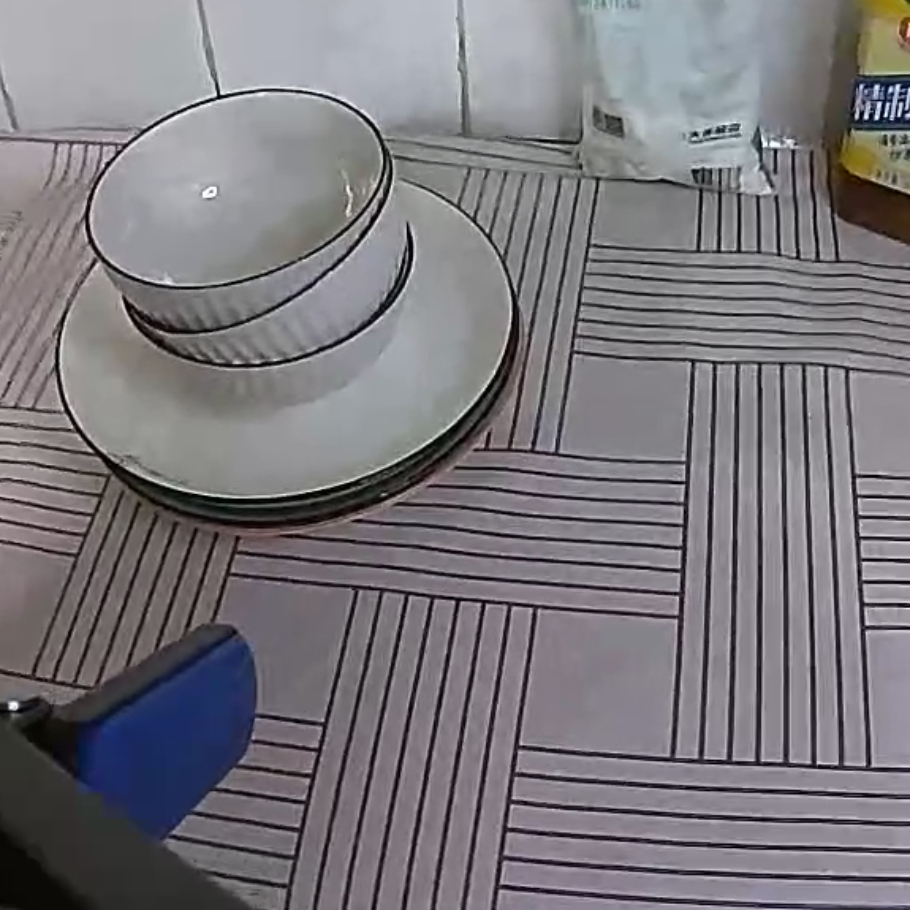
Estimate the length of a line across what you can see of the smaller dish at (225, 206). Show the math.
Real span ≈ 12.1 cm
Opposite edges: (107, 271), (376, 129)
Span in the image = sqrt((376 - 107)^2 + (271 - 129)^2) = 304 px
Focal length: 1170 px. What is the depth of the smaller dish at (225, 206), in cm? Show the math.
Distance from the camera = focal length * real span / span in the image = 1170 * 12.1 / 304 = 46.6 cm
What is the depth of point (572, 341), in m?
0.551
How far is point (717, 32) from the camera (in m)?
0.565
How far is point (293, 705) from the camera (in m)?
0.419
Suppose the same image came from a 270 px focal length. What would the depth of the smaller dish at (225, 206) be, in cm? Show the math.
Distance from the camera = focal length * real span / span in the image = 270 * 12.1 / 304 = 10.7 cm
